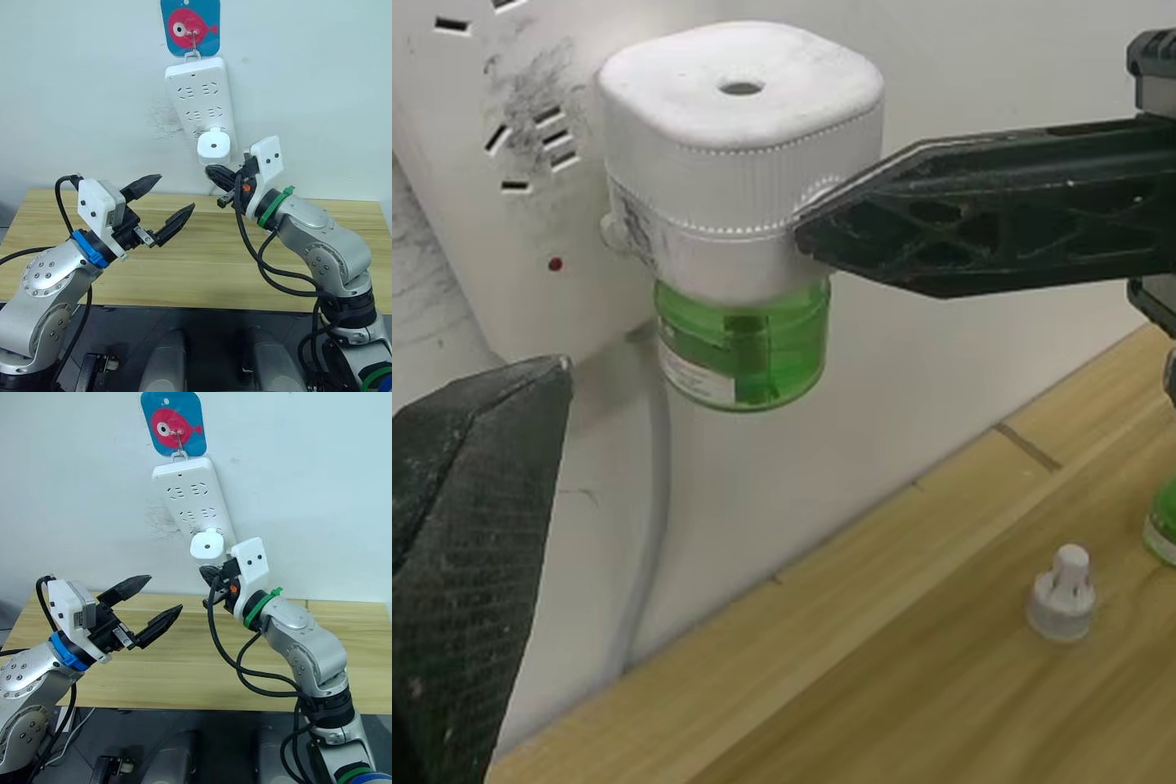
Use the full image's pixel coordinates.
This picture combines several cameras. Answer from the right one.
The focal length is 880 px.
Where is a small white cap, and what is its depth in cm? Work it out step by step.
Position in the image: (1062, 590)
Opposite edges: (1031, 593), (1094, 593)
Size in the image = 1094 - 1031 = 63 px
True size: about 2.5 cm
Distance from the camera = focal length * true size / size in the image = 880 * 2.5 / 63 = 34.9 cm
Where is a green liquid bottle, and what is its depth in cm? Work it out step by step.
Position in the image: (740, 346)
Opposite edges: (665, 347), (826, 342)
Size in the image = sqrt((826 - 665)^2 + (347 - 342)^2) = 161 px
True size: about 3.5 cm
Distance from the camera = focal length * true size / size in the image = 880 * 3.5 / 161 = 19.1 cm
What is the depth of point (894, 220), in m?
0.152
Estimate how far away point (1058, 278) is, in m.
0.155
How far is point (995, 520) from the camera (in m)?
0.419
